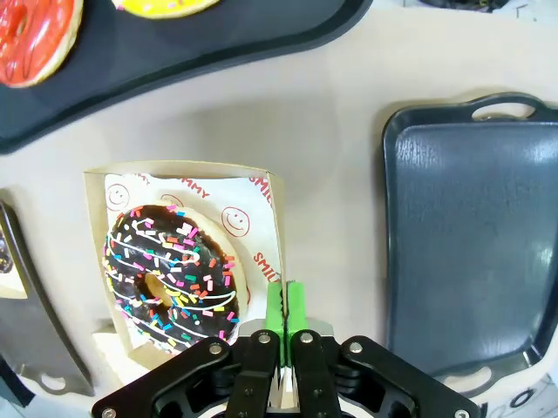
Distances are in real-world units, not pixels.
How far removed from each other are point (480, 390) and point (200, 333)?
456 mm

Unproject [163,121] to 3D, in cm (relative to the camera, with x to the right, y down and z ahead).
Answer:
(-11.7, -9.6, 29.5)

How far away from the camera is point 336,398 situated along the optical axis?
0.238ft

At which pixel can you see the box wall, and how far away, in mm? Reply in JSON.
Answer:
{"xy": [279, 220], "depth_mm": 145}

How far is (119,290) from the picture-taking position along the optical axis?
16.7 centimetres

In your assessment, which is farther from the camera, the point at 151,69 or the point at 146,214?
the point at 151,69

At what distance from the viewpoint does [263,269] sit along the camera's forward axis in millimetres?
155

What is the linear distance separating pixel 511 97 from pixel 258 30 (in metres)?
0.248

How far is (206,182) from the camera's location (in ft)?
0.480

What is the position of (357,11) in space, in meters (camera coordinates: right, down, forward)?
(0.073, -0.192, 0.247)

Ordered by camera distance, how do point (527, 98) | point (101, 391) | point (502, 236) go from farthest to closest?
point (101, 391)
point (502, 236)
point (527, 98)

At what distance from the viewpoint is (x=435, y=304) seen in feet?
1.111

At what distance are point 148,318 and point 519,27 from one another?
17.18 inches

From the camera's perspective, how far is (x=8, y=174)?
1.078 ft

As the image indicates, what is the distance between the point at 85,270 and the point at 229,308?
31.7 cm

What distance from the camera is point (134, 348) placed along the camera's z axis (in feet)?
0.609

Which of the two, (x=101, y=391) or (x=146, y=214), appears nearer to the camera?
(x=146, y=214)

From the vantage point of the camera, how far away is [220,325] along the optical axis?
0.160 m
